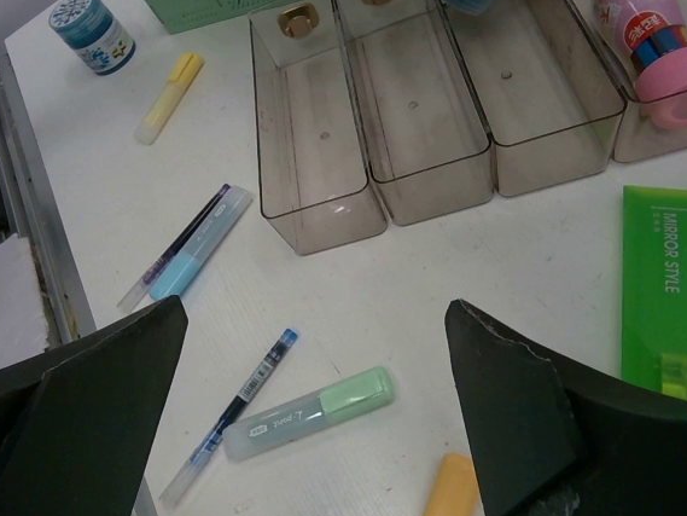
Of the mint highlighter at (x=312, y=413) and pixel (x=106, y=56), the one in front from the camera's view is the mint highlighter at (x=312, y=413).
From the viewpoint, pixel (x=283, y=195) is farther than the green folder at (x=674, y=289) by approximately 10.9 centimetres.
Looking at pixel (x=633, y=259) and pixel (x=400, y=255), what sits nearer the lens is pixel (x=633, y=259).
